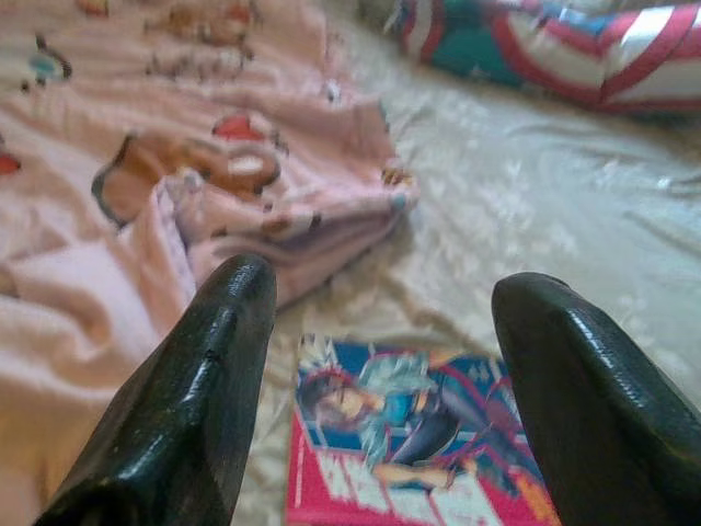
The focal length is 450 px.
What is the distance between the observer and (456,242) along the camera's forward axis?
21.96 inches

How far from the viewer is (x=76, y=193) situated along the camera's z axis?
0.427 meters

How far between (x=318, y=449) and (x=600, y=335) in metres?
0.286

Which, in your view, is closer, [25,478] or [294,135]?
[25,478]

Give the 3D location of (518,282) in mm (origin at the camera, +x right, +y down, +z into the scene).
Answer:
(35, 3, 94)

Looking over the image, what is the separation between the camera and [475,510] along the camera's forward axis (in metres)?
0.318

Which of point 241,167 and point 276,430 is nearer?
point 276,430

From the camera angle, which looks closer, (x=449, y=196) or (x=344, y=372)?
(x=344, y=372)

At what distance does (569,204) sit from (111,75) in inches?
27.59

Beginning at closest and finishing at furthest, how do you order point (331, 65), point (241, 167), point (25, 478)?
point (25, 478) → point (241, 167) → point (331, 65)

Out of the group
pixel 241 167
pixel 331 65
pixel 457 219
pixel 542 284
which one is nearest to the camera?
pixel 542 284

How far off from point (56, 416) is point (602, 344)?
0.275 meters

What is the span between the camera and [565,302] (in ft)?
0.256

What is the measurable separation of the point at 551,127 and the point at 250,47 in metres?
0.602

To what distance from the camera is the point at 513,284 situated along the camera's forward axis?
9.5cm

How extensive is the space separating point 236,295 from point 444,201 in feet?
1.855

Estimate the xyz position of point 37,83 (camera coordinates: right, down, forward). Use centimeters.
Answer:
(-39.2, -22.7, 54.4)

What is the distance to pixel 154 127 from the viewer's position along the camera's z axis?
535mm

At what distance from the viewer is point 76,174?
0.447 m

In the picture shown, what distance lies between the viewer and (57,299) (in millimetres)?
282

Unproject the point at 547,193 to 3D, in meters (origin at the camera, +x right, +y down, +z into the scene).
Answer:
(0.307, -0.117, 0.708)

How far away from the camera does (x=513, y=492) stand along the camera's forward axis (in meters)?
0.333

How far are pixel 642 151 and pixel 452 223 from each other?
1.932 feet
